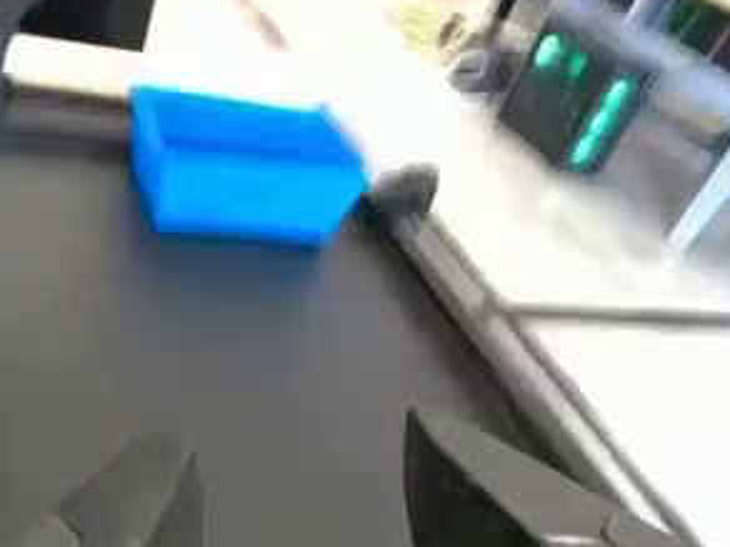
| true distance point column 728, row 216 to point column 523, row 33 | 1.2 metres |
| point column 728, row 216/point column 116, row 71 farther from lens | point column 728, row 216 |
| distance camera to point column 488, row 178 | 3.1 metres |
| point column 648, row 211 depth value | 3.4 metres |
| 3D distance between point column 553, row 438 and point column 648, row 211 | 3.1 metres |
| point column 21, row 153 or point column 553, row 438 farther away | point column 21, row 153 |
